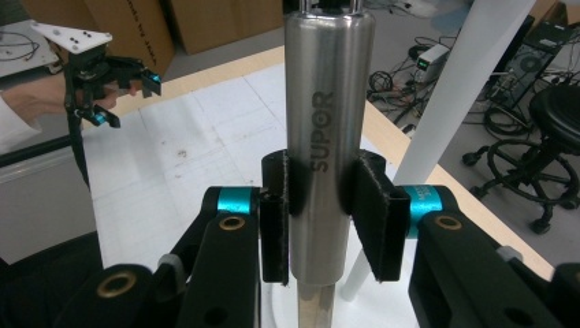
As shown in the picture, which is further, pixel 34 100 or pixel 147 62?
pixel 147 62

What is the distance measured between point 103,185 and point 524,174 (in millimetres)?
1420

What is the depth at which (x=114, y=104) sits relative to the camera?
52.6cm

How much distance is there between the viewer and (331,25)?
7.3cm

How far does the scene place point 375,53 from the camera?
198.8 cm

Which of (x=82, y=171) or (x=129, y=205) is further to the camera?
(x=82, y=171)

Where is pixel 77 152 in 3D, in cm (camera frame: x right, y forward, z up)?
(-41.2, 57.2, 2.2)

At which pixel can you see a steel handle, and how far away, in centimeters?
(328,103), 8.0 centimeters

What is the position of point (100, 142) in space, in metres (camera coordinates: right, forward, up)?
(-0.385, 0.602, 0.042)

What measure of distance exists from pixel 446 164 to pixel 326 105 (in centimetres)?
156.1

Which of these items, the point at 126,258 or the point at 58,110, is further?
the point at 58,110

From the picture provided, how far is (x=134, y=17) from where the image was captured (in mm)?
1479

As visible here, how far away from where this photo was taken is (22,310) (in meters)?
0.508

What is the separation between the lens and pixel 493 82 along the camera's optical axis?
1.575 metres

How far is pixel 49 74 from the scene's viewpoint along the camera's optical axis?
1.764 m

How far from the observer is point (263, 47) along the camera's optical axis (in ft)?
6.683

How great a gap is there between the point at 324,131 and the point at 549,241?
1.572 metres

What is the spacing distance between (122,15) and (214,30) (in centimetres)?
64.3
